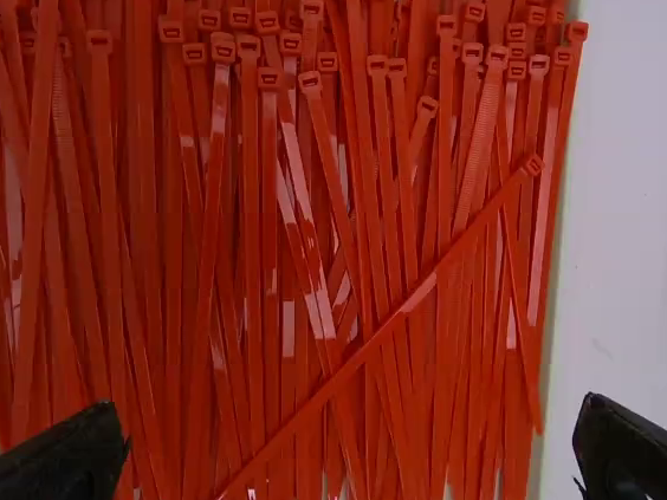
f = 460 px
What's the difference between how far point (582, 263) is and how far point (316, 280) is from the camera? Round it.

Something like 4cm.

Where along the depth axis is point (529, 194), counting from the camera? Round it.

23cm, roughly.

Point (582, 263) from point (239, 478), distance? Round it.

About 21cm apart.

